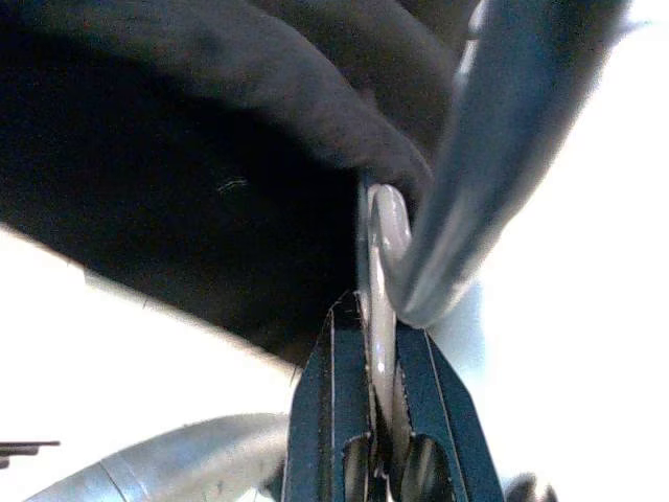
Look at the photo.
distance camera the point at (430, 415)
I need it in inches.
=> That's 2.6 in.
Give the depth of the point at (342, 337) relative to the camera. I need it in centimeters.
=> 7.7 cm or so.
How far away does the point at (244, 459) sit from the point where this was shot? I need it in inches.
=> Around 16.5 in.
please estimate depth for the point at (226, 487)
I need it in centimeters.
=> Roughly 39.6 cm.
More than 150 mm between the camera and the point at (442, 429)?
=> No.
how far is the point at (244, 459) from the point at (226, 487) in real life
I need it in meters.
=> Looks like 0.030 m.
